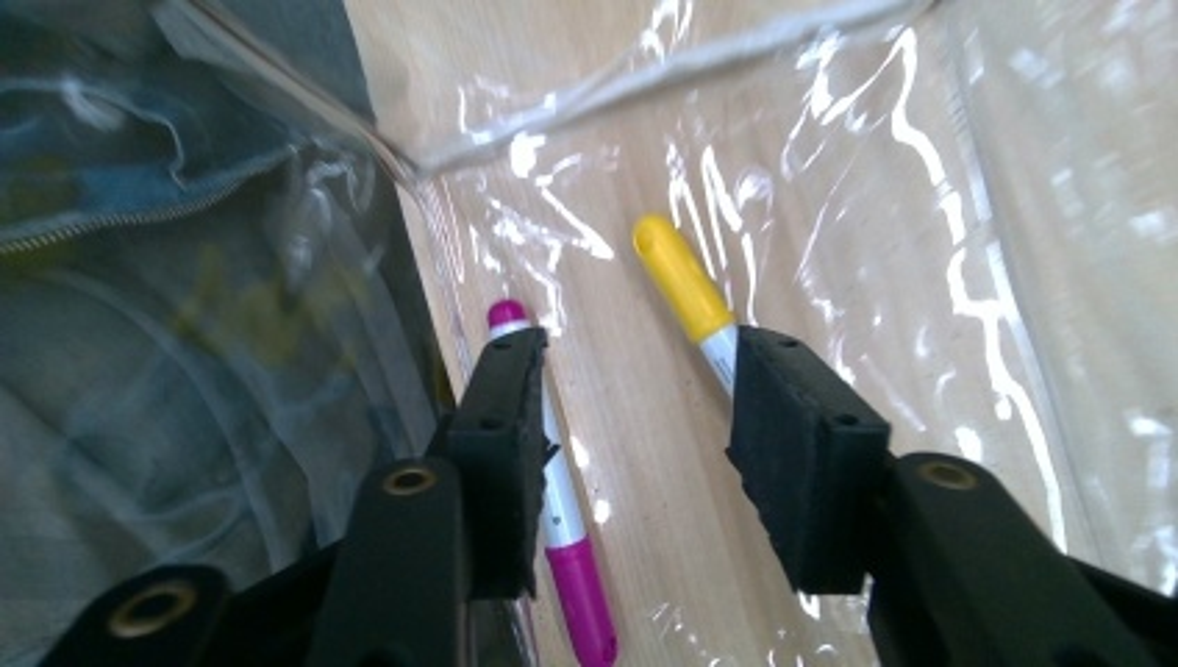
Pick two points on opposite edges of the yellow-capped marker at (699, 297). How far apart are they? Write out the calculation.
Actual span ≈ 1.6 cm
Opposite edges: (676, 312), (716, 287)
Span in the image = √((716 - 676)² + (312 - 287)²) = 47 px
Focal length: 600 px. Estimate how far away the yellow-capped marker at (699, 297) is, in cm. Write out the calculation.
Depth = focal length · actual span / span in the image = 600 · 1.6 / 47 = 20.4 cm
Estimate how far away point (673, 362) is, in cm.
22.0
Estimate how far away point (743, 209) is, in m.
0.22
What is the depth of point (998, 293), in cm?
20.4
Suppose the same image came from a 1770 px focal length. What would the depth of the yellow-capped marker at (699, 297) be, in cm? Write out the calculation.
Depth = focal length · actual span / span in the image = 1770 · 1.6 / 47 = 60.3 cm
